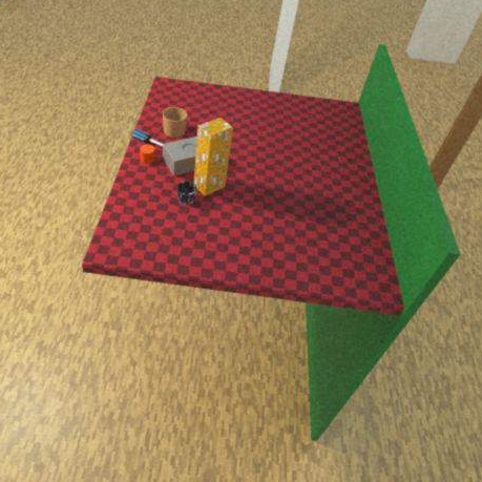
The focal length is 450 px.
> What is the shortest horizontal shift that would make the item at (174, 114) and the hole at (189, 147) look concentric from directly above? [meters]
Approx. 0.143 metres
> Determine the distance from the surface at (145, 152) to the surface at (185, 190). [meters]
Approx. 0.154 metres
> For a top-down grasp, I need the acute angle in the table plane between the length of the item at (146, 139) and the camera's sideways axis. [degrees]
Approx. 27 degrees
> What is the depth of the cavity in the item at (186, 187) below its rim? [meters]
Approx. 0.031 metres
